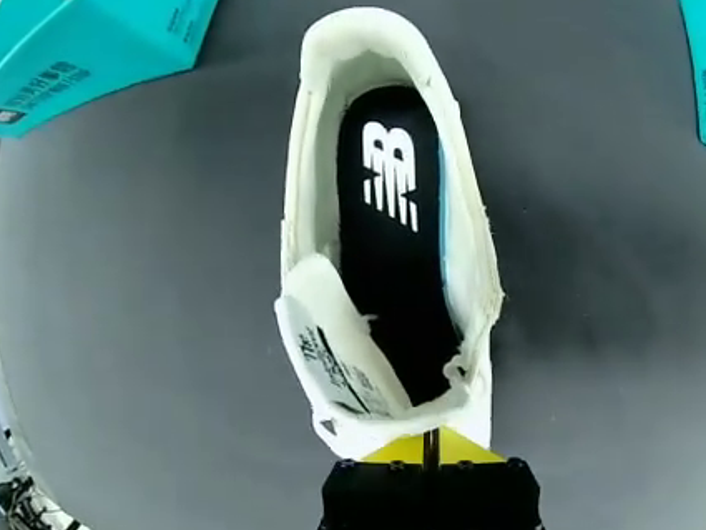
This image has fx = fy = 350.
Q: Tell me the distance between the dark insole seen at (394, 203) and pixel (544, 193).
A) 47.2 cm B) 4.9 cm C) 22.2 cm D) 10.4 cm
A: D
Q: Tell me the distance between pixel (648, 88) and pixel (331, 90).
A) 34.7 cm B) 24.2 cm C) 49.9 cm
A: B
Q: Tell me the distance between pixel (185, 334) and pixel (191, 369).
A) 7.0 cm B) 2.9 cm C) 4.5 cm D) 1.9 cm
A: B
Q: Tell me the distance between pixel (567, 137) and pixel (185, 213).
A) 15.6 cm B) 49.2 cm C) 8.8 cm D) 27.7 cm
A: D
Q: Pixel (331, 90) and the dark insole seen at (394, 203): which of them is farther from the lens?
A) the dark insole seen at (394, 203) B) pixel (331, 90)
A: A
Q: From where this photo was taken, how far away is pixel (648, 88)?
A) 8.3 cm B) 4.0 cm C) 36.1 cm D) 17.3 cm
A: D
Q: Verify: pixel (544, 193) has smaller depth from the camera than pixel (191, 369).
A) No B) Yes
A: B
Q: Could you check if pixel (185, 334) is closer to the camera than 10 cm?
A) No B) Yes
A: A
